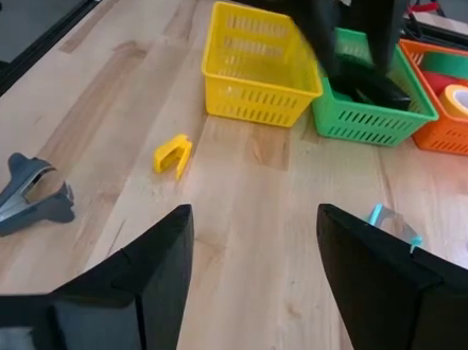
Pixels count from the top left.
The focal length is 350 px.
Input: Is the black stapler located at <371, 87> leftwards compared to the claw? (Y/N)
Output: N
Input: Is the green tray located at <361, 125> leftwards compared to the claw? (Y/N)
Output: N
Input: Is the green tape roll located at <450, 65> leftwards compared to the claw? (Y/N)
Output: N
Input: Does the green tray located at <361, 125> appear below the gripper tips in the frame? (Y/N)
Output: N
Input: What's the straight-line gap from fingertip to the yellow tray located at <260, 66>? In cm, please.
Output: Roughly 34.7 cm
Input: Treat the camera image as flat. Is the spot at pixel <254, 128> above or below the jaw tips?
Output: Above
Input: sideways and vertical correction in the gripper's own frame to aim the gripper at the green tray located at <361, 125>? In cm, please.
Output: Right: 11.6 cm; down: 2.7 cm
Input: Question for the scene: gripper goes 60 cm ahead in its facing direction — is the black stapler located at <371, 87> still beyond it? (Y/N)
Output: N
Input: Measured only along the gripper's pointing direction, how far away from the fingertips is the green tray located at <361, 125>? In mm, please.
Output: Roughly 233 mm
